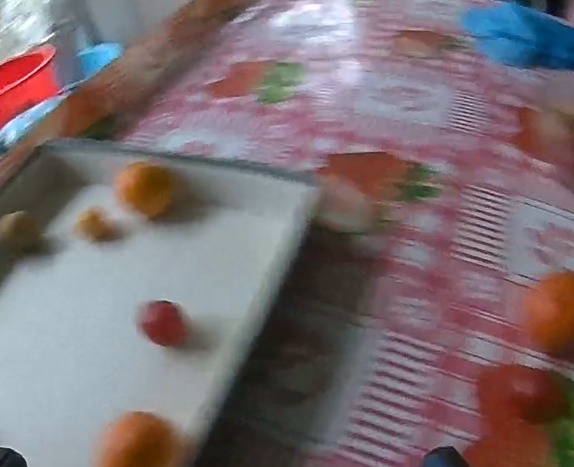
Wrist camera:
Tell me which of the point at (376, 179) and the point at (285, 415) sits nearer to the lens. The point at (285, 415) is nearer the lens.
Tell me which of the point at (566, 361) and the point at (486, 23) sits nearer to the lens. The point at (566, 361) is nearer the lens.
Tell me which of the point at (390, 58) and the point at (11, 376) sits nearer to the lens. The point at (11, 376) is nearer the lens.
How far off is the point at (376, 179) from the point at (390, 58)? That's roughly 18.3 cm.
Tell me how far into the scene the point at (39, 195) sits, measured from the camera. Approximately 30.5 cm.
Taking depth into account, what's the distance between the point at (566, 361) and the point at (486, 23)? My estimate is 37.5 cm.
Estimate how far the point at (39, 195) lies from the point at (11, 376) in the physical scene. 14.8 cm
